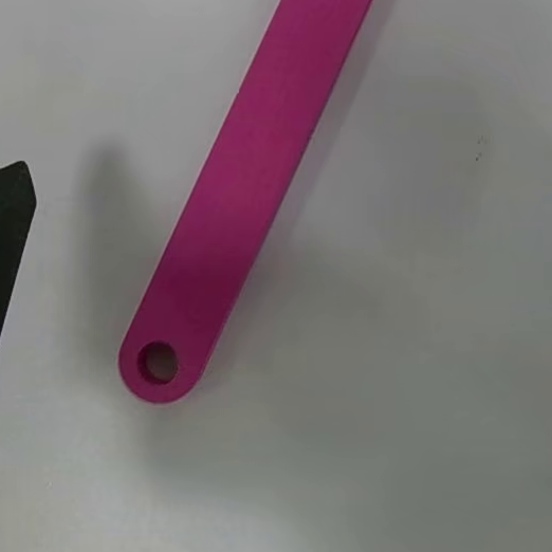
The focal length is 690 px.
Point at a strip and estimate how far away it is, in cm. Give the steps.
Position in the image: (259, 139)
Opposite edges: (227, 116), (304, 152)
Size in the image = √((304 - 227)² + (152 - 116)²) = 85 px
Real size ≈ 1.9 cm
Distance from the camera = focal length · real size / size in the image = 690 · 1.9 / 85 = 15.4 cm
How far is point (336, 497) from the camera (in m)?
0.145
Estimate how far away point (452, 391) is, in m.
0.145
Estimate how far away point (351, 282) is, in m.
0.151
